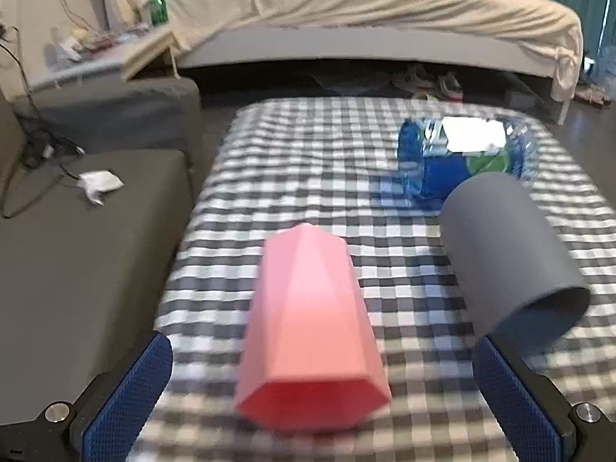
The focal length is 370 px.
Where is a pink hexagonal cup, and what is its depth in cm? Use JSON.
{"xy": [310, 367], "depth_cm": 13.2}
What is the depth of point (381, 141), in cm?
36.4
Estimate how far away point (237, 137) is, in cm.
37.3
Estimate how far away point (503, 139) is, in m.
0.26
